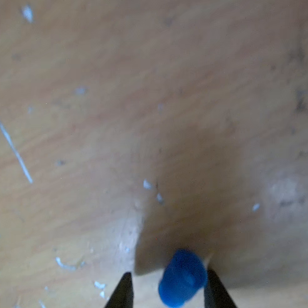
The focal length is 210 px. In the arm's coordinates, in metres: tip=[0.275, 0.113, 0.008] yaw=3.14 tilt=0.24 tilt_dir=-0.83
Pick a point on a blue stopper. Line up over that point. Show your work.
Blue stopper: pixel (181, 278)
Where the gripper would land: (165, 283)
Error right in the picture: about 0.009 m
Error up in the picture: about 0.017 m
Picture right, in the arm's axes = (cos(yaw), sin(yaw)) = (cos(3.14), sin(3.14)) = (-1.000, 0.002)
Picture up, in the arm's axes = (-sin(yaw), cos(yaw)) = (-0.002, -1.000)
Move = error right * picture right + error up * picture up = 0.009 * (-1.000, 0.002) + 0.017 * (-0.002, -1.000) = (-0.009, -0.017) m
Goal = tip + move = (0.275, 0.113) + (-0.009, -0.017) = (0.266, 0.096) m
Distance to move = sqrt((-0.009)^2 + (-0.017)^2) = 0.019 m
Already lined up (within 0.02 m)? 0.019 < 0.02, so yes
